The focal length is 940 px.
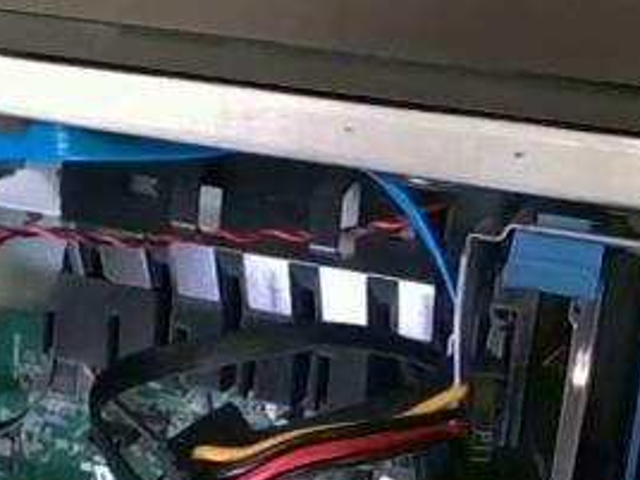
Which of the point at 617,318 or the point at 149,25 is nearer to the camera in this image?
the point at 149,25

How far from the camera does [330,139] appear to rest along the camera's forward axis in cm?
15.8

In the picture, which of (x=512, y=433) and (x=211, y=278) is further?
(x=211, y=278)

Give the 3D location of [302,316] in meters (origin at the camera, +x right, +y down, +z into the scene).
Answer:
(-0.004, 0.020, 0.248)

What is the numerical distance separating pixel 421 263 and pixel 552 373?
60 millimetres

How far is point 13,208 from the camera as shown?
10.54 inches

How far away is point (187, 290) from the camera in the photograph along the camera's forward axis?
0.845 ft

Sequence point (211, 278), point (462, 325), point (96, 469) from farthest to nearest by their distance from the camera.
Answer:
1. point (96, 469)
2. point (211, 278)
3. point (462, 325)

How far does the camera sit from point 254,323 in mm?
253

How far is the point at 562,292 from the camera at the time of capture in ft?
0.525

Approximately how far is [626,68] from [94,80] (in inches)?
3.63

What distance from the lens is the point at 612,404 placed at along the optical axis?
19.9 cm

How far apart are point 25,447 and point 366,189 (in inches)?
8.70

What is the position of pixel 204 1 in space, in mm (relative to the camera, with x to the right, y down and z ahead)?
(-19, -40, 160)

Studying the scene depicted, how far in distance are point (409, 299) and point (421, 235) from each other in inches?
0.95

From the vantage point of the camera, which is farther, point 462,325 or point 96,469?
point 96,469

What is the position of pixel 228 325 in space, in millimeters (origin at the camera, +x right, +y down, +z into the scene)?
(-24, 23, 258)

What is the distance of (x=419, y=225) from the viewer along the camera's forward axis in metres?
0.211

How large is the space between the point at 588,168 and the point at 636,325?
0.067m

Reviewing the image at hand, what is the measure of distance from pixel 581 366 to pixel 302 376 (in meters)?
0.097

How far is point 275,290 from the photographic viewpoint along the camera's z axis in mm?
246

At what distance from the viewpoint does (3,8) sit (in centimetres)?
17.3

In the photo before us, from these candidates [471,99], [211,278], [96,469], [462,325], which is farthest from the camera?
[96,469]
